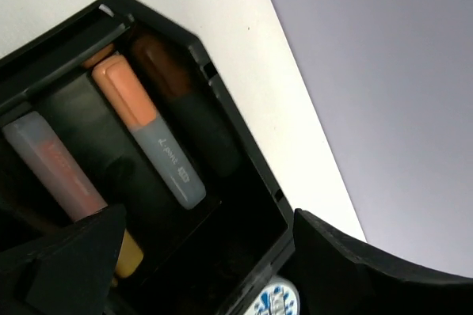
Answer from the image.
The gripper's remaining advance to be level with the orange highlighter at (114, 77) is 8.5 cm.
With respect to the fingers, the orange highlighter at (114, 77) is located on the left.
